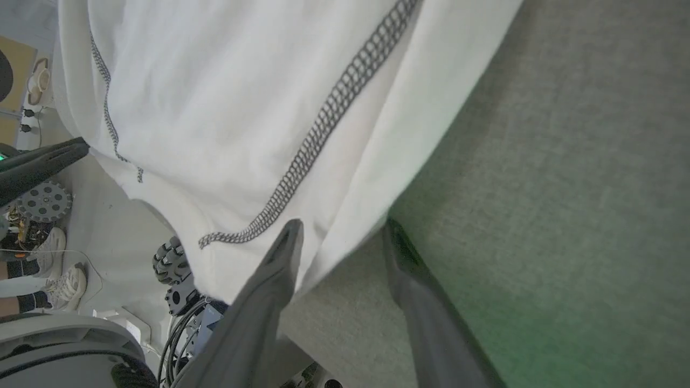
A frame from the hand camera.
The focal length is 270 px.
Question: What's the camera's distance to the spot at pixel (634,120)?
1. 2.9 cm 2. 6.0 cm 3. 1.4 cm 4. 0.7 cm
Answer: 2

